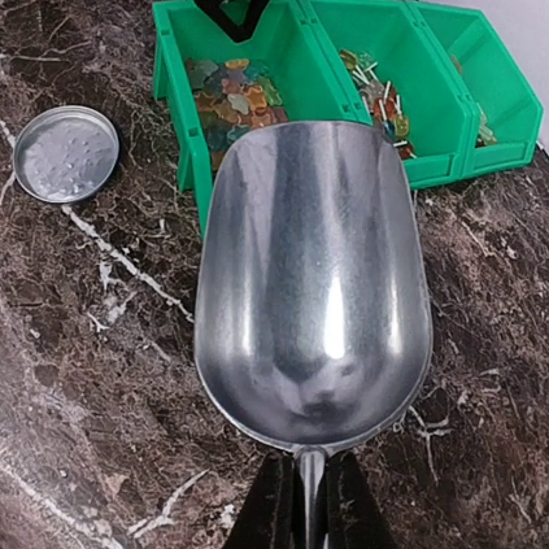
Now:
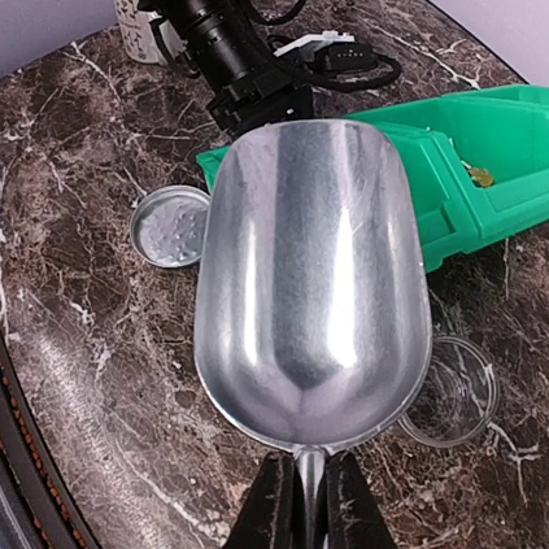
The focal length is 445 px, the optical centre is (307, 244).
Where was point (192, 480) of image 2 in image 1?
[62, 473]
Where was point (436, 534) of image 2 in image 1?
hidden
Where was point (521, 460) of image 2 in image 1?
[430, 435]
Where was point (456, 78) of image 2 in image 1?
hidden
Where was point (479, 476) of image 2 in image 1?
[386, 455]
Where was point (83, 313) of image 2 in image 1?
out of view
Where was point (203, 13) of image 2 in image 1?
out of view
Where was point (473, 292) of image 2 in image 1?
hidden
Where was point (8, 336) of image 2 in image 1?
out of view
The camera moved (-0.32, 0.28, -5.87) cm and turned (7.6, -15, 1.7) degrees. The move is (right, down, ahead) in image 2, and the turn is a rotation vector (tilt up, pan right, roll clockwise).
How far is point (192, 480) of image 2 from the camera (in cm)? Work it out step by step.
Same point in image 1: (62, 473)
Lens distortion: too large to triangulate
Depth by eye ≈ 30.5 cm
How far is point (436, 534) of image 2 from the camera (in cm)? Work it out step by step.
Same point in image 1: hidden, so can't triangulate
Depth by eye ≈ 29.9 cm
